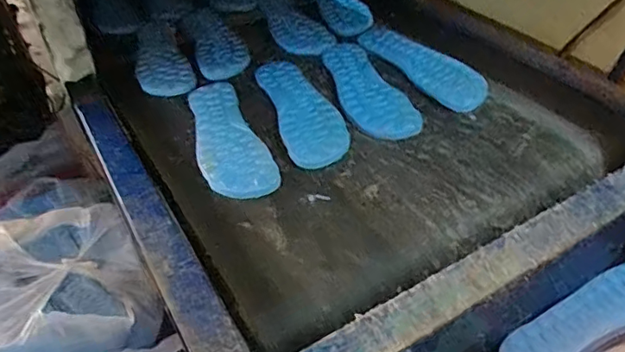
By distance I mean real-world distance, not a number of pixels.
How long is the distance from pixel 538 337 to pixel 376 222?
0.620 feet

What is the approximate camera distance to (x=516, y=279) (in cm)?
47.4

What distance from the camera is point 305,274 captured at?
1.653 ft

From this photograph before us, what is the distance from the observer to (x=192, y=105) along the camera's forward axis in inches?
28.52

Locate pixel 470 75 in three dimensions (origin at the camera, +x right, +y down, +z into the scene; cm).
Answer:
(21.5, -13.6, 73.6)

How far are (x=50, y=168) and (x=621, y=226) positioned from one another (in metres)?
1.326

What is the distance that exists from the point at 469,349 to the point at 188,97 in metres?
0.477

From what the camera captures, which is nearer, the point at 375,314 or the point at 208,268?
the point at 375,314

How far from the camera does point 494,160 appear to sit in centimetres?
60.0

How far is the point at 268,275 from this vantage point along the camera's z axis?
19.67 inches

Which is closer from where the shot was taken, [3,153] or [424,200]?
[424,200]

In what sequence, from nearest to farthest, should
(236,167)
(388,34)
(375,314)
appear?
1. (375,314)
2. (236,167)
3. (388,34)

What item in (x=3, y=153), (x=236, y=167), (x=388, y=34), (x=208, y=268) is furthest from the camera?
(x=3, y=153)

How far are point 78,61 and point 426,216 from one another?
478 millimetres

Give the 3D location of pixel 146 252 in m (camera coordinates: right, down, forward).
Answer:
(-0.160, 0.073, 0.524)

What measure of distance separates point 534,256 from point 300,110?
343 millimetres

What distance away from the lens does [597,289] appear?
1.822ft

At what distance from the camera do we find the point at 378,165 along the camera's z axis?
614 millimetres

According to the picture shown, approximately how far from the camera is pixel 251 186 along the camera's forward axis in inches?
23.34

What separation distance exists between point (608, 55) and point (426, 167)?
30.8 centimetres

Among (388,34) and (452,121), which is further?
(388,34)

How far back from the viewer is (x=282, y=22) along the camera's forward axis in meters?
0.901

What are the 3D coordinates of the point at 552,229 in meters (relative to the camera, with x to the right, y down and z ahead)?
(0.226, 0.051, 0.512)
